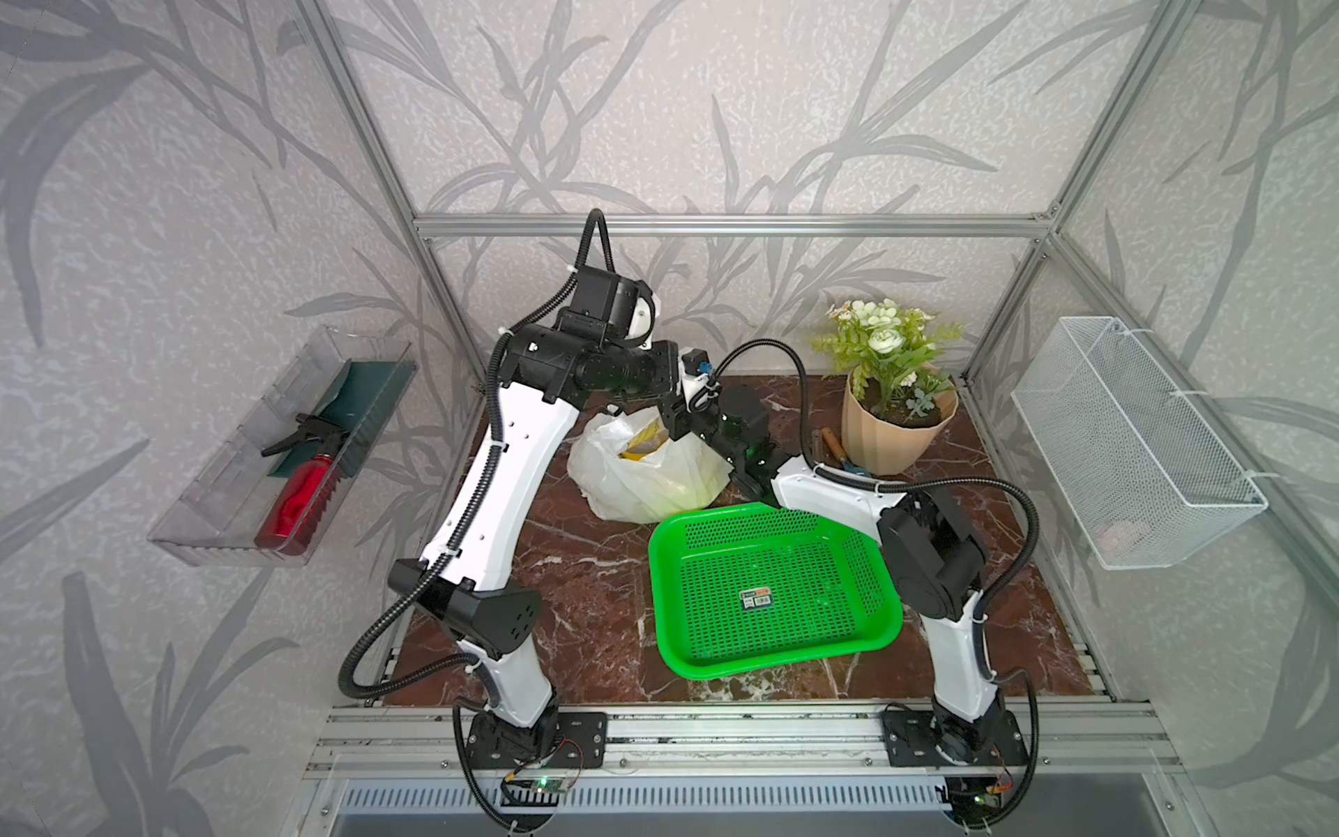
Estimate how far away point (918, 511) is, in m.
0.582
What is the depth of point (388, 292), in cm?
92.0
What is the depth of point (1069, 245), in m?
0.939
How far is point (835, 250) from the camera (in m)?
1.029
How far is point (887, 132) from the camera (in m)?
0.859
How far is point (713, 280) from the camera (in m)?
1.079
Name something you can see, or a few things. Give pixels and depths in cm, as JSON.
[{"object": "artificial white flower plant", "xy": [886, 349], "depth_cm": 85.7}]
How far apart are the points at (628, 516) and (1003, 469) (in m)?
0.806
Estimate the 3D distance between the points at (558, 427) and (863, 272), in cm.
81.6
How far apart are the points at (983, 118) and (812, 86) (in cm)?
29.4
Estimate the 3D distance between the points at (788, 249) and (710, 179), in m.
0.210
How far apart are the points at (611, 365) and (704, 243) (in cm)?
55.4
